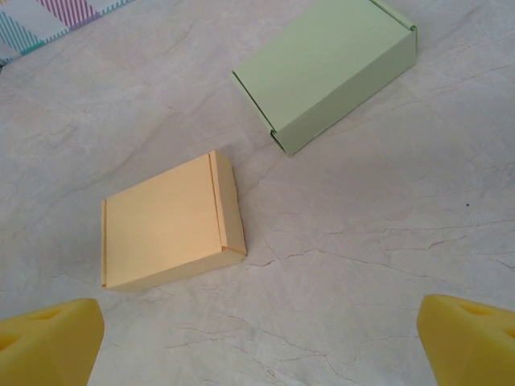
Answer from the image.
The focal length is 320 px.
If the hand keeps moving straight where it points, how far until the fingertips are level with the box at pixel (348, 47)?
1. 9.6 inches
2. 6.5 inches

1. 9.6 inches

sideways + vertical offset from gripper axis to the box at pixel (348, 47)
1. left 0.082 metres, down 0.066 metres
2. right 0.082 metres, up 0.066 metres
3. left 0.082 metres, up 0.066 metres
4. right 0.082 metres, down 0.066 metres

2. right 0.082 metres, up 0.066 metres

